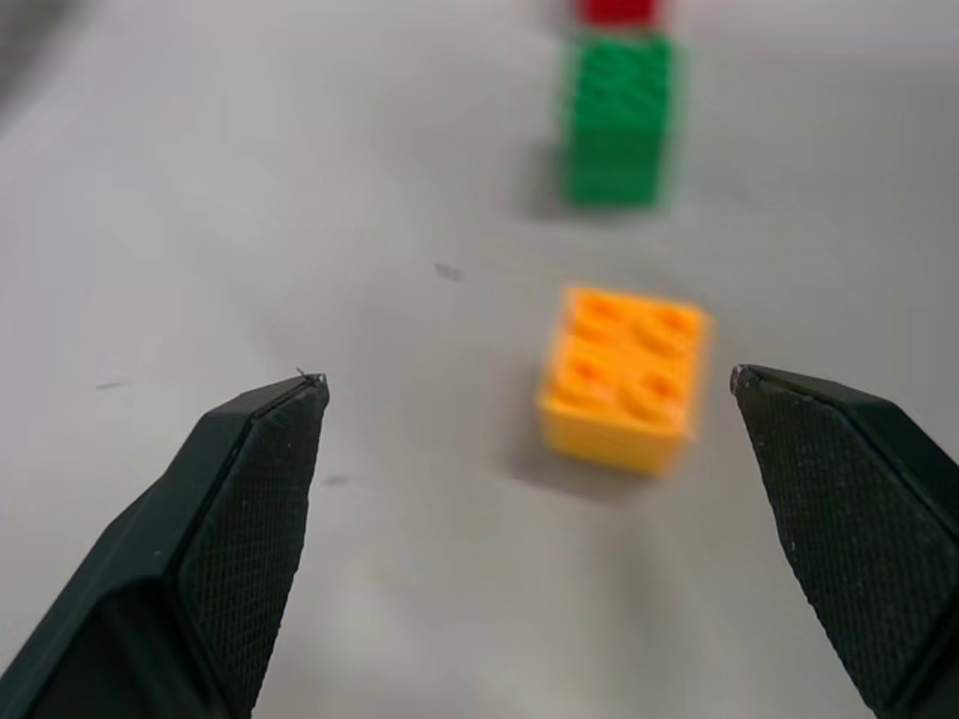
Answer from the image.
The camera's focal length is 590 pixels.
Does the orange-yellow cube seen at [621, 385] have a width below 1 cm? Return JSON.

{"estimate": false}

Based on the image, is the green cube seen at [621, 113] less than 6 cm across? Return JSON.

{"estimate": true}

